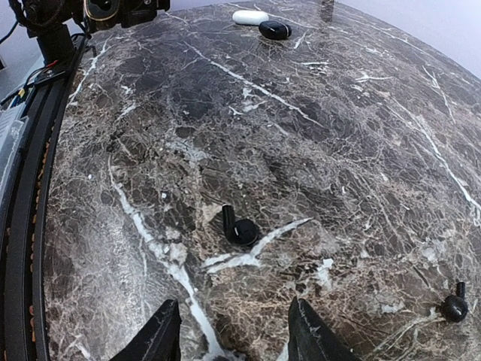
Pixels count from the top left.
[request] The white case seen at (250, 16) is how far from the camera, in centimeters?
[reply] 39.7 centimeters.
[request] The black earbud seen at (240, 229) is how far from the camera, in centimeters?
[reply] 14.0 centimeters.
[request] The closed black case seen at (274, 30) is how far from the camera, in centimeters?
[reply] 34.3 centimeters.
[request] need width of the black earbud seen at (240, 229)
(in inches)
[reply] 0.6 inches.
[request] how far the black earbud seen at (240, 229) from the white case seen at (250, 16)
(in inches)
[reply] 16.2 inches.
